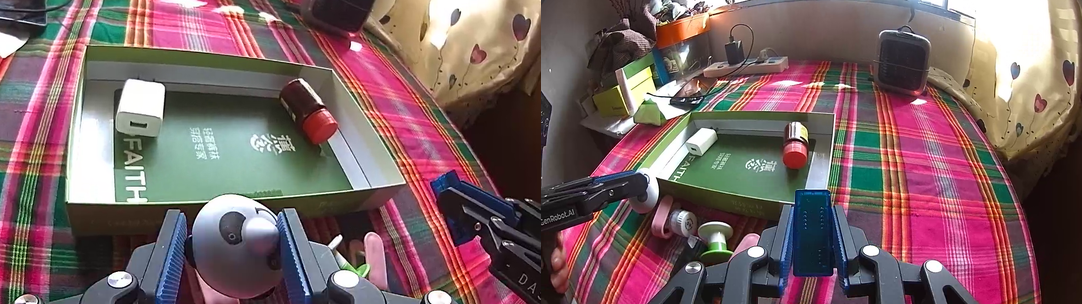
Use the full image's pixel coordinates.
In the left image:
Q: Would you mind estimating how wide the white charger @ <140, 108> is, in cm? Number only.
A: 3.3
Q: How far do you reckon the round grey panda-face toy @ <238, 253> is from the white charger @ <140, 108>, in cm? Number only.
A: 13.9
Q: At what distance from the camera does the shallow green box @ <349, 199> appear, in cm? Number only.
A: 21.2
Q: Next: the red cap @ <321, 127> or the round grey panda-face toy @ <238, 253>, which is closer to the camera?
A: round grey panda-face toy
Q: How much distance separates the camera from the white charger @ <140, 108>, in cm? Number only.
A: 21.7
